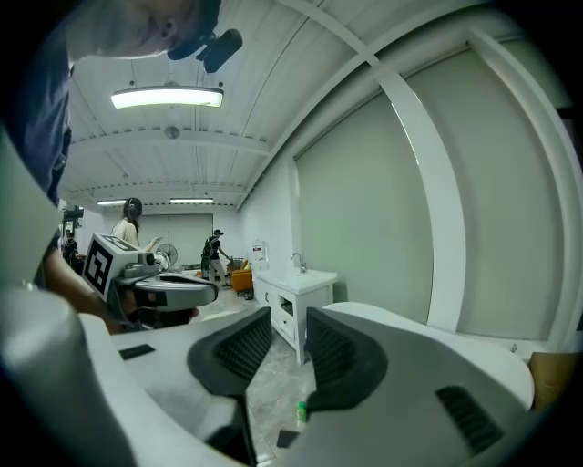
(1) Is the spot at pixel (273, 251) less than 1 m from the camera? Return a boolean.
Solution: false
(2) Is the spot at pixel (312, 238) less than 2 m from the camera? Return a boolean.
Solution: true
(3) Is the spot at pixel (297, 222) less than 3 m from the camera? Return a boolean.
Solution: true
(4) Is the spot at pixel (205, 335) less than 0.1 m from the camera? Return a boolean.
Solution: true
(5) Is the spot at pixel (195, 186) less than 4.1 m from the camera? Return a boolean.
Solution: true
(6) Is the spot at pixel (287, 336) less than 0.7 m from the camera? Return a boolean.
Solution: false
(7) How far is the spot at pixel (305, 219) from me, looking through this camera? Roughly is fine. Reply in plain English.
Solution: Maybe 1.8 m.
